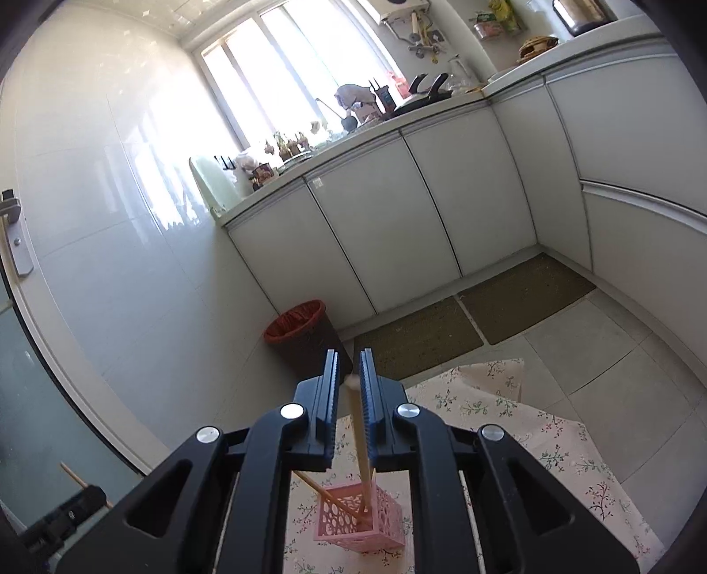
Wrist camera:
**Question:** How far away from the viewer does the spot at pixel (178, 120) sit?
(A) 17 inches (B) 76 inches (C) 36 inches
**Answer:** C

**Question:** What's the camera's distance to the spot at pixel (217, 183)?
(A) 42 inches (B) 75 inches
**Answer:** A

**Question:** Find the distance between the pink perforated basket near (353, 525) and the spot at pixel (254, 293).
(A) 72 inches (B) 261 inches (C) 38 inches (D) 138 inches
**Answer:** C

